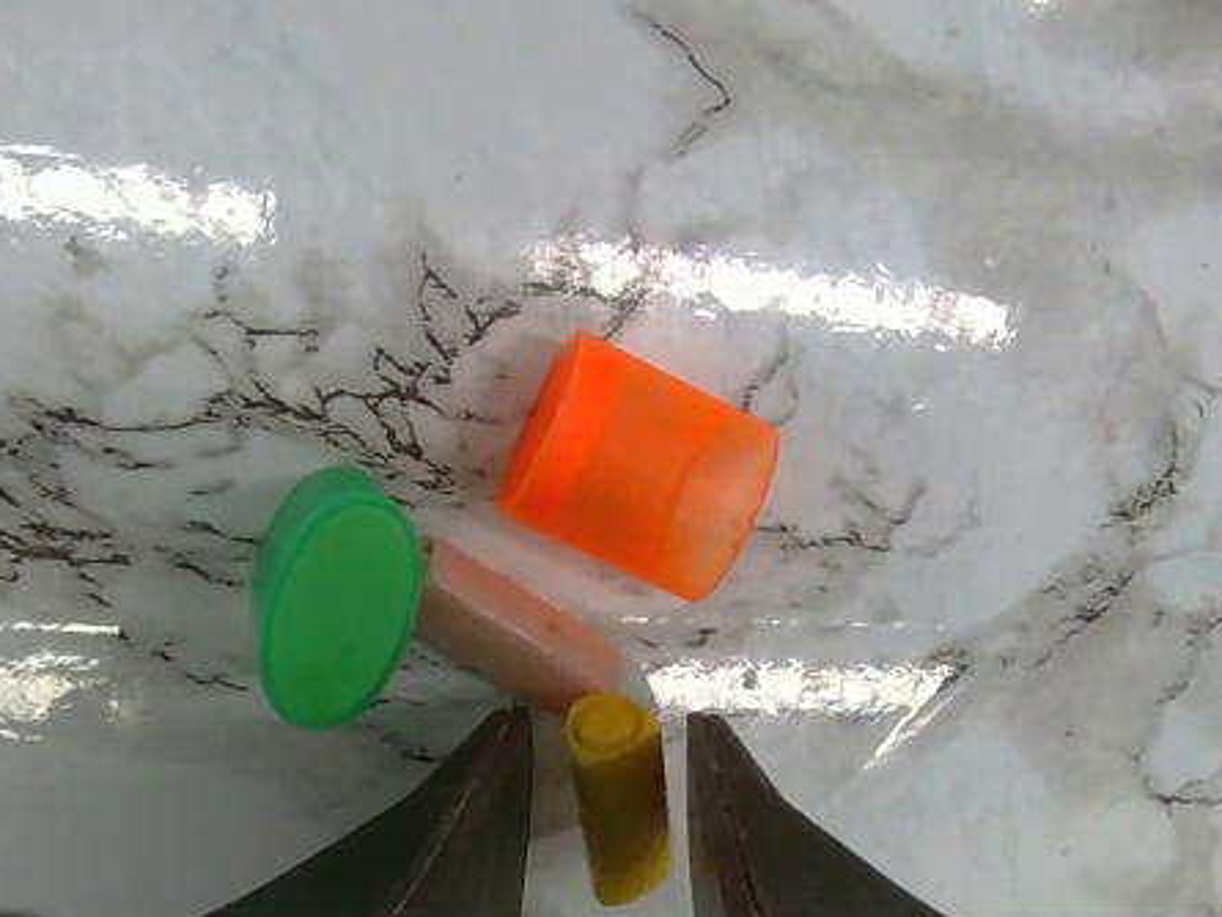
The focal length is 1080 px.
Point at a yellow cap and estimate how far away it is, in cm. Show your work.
Pixel: (613, 737)
Edge pixels: (580, 803), (664, 790)
Apparent span = √((664 − 580)² + (803 − 790)²) = 85 px
Real span ≈ 1.1 cm
Distance from the camera = focal length × real span ÷ apparent span = 1080 × 1.1 ÷ 85 = 14.0 cm
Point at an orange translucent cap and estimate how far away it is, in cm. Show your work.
Pixel: (638, 470)
Edge pixels: (601, 558), (683, 384)
Apparent span = √((683 − 601)² + (558 − 384)²) = 192 px
Real span ≈ 2.5 cm
Distance from the camera = focal length × real span ÷ apparent span = 1080 × 2.5 ÷ 192 = 14.1 cm
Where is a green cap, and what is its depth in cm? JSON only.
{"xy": [339, 577], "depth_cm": 11.2}
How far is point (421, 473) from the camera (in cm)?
14.2
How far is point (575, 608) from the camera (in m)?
0.154
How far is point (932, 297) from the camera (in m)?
0.163
